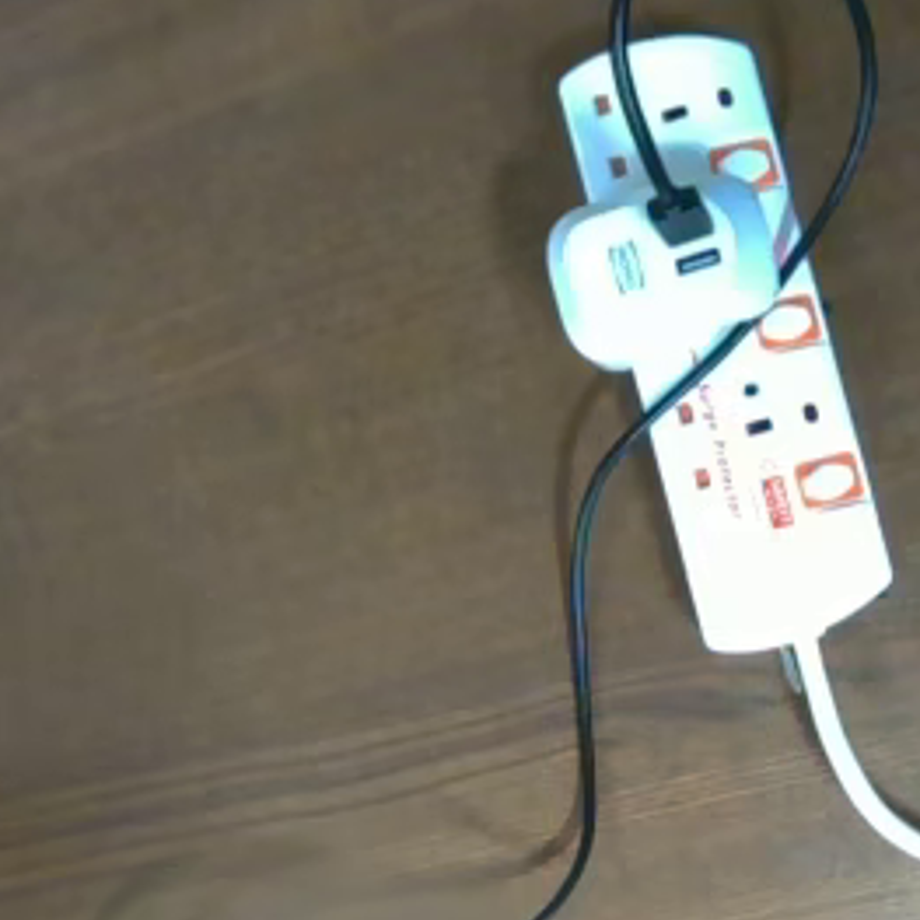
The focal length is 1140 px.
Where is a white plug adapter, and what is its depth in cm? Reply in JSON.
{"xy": [655, 295], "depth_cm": 35.2}
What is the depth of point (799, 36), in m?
0.400
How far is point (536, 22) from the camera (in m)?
0.417
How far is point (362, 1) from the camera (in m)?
0.429
